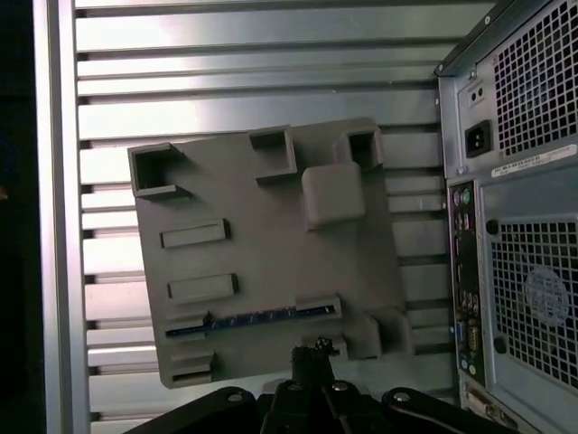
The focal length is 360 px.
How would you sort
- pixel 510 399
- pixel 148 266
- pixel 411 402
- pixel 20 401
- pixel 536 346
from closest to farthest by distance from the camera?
pixel 411 402 → pixel 536 346 → pixel 510 399 → pixel 148 266 → pixel 20 401

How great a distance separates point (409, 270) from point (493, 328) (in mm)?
84

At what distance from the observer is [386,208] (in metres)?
0.313

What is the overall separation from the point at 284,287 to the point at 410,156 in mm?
162

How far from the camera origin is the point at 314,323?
12.09 inches

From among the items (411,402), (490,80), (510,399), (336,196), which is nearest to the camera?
(411,402)

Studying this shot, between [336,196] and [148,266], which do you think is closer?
[336,196]

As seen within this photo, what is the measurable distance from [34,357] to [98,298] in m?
1.064

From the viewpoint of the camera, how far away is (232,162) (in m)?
0.309

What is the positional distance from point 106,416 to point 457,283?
32.3cm

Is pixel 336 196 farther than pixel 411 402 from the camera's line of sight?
Yes

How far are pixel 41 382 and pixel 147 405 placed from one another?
1.074 metres

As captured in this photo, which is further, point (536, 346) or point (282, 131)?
point (282, 131)

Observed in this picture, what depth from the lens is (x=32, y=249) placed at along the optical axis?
111.8 cm

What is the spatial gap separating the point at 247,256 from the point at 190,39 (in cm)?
20.1

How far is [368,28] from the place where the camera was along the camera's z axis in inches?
12.72

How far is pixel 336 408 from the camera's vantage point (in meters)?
0.103

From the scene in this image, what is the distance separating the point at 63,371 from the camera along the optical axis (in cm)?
30.9

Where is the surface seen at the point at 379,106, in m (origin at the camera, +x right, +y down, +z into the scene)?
(0.083, -0.104, 0.321)

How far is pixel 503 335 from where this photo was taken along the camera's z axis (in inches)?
9.45

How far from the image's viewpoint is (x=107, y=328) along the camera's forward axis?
0.311 metres

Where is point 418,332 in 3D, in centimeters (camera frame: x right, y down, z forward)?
(11.6, 9.7, 31.5)

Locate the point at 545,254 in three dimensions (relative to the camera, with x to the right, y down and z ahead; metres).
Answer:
(0.144, 0.018, 0.197)
